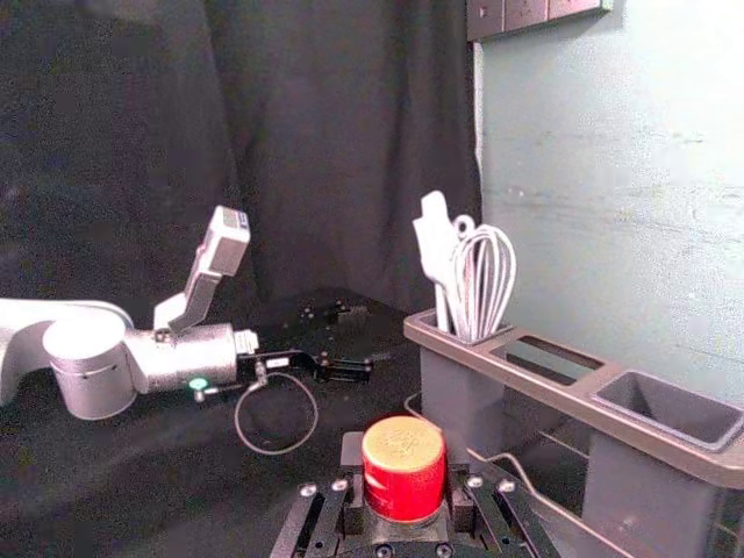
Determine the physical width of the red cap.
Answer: About 2.5 cm.
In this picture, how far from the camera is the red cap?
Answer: About 13.0 cm.
